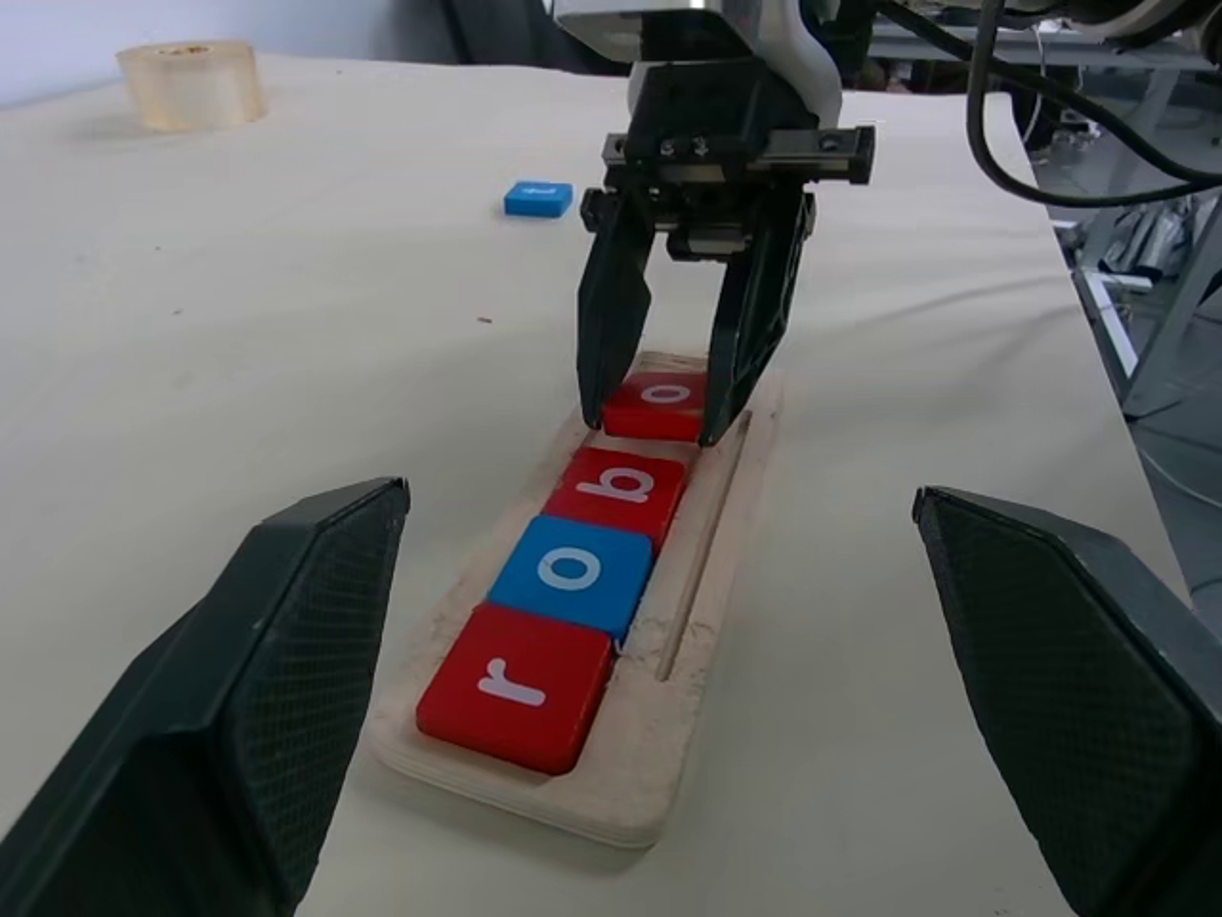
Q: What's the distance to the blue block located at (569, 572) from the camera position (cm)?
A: 16.1 cm
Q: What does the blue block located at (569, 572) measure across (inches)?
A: 1.2 in
